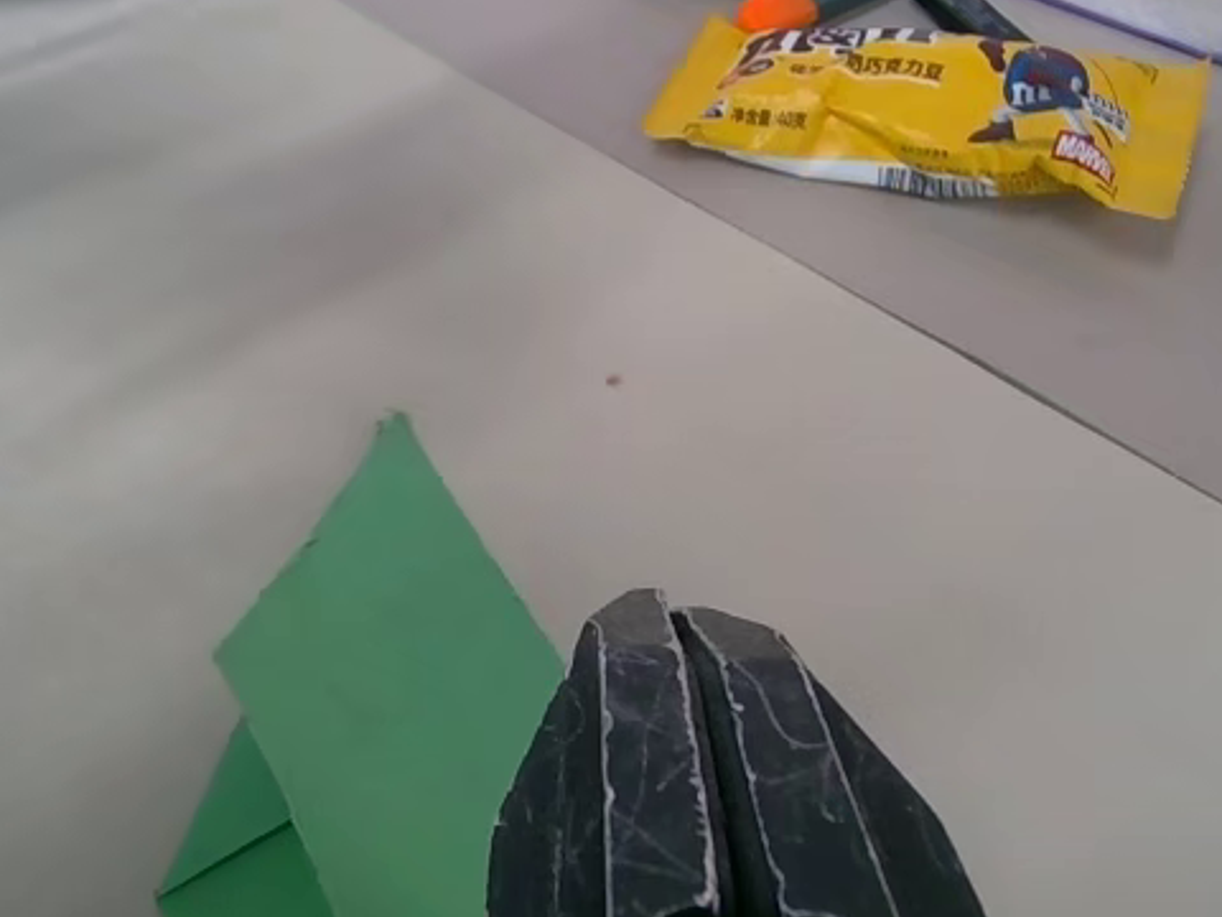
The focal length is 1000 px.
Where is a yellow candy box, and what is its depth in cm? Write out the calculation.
Pixel: (915, 110)
Edges: (670, 82), (1193, 146)
Size in the image = √((1193 − 670)² + (146 − 82)²) = 527 px
Real size ≈ 14.3 cm
Depth = focal length × real size / size in the image = 1000 × 14.3 / 527 = 27.1 cm
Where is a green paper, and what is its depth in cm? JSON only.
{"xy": [393, 671], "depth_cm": 16.2}
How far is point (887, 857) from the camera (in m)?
0.06
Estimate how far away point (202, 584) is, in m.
0.19
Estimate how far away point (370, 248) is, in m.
0.26
